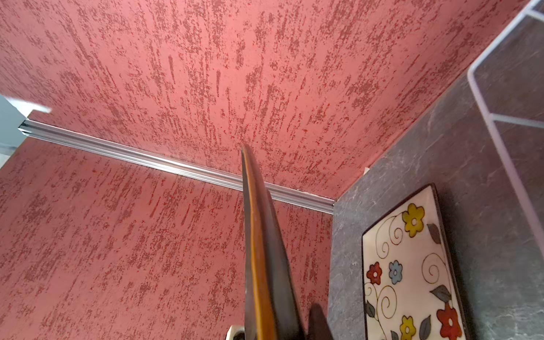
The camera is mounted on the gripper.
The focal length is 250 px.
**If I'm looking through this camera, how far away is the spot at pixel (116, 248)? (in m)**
Around 0.672 m.

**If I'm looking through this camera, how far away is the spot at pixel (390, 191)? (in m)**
Around 0.476 m.

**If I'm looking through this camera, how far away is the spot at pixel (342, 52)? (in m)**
Around 0.398 m.

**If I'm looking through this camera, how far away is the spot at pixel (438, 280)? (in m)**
Around 0.299 m.

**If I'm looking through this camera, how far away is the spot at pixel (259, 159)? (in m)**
Around 0.703 m.

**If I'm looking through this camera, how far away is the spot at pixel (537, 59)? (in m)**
Around 0.255 m.

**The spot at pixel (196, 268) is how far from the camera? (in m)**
Around 0.682 m.

